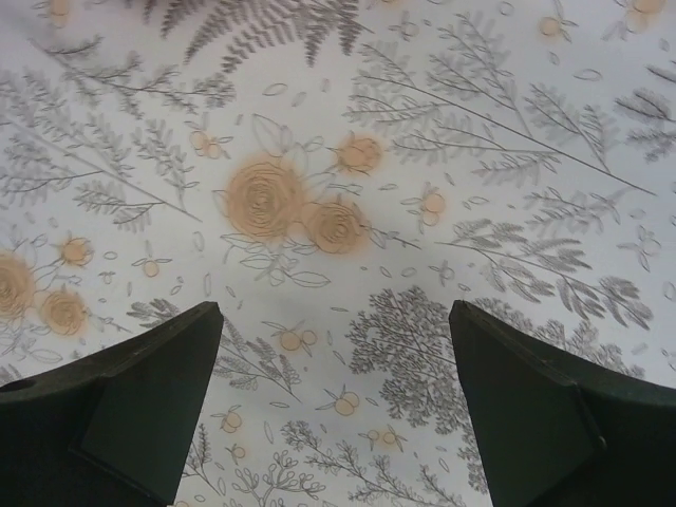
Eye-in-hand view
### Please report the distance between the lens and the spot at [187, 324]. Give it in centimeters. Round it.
12

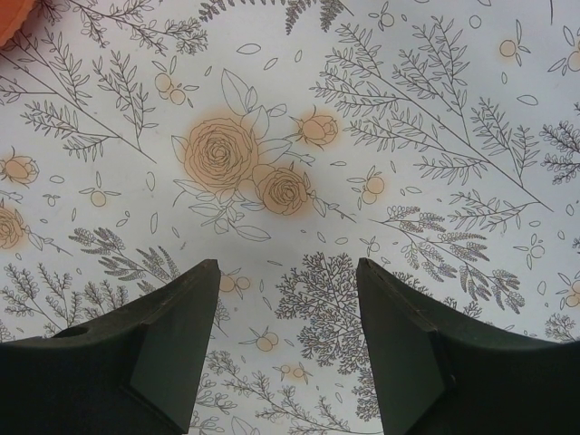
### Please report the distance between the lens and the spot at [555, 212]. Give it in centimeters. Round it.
20

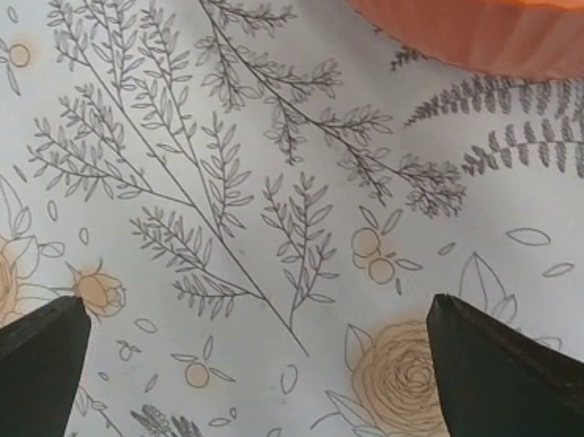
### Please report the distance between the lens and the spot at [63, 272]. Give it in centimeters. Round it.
22

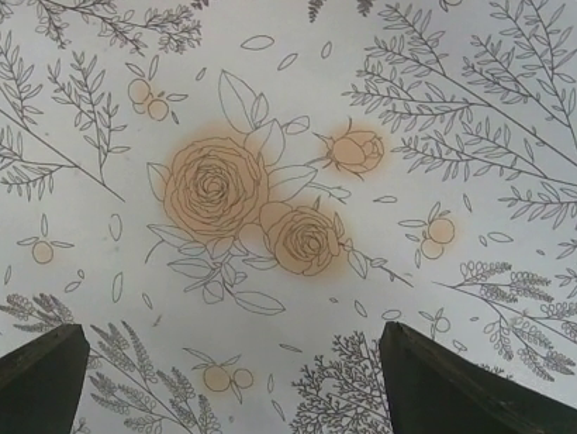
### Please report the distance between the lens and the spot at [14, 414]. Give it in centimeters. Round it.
10

